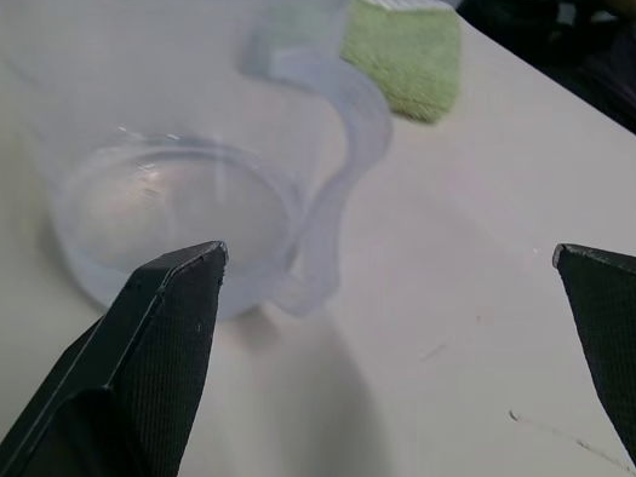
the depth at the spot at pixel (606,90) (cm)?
76 centimeters

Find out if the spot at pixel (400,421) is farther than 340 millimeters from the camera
no

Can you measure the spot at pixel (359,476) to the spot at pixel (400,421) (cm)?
2 centimeters

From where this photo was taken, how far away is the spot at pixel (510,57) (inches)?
16 inches

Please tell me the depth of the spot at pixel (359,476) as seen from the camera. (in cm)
13 centimeters

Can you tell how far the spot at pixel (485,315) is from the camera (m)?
0.18 meters

